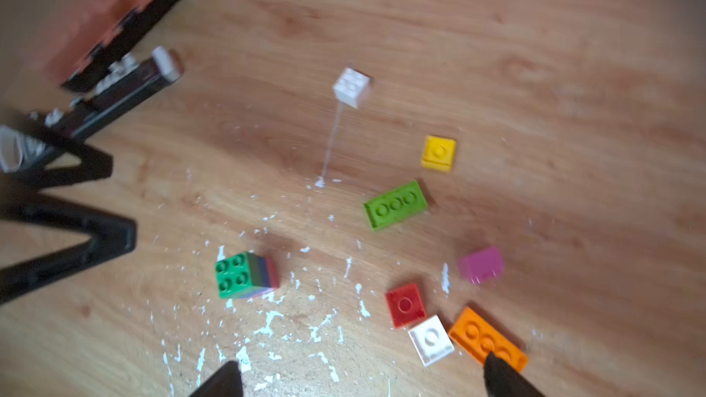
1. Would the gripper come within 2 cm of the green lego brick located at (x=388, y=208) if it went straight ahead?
No
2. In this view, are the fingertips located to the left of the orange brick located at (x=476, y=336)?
Yes
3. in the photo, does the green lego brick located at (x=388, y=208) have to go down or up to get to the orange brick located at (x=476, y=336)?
Down
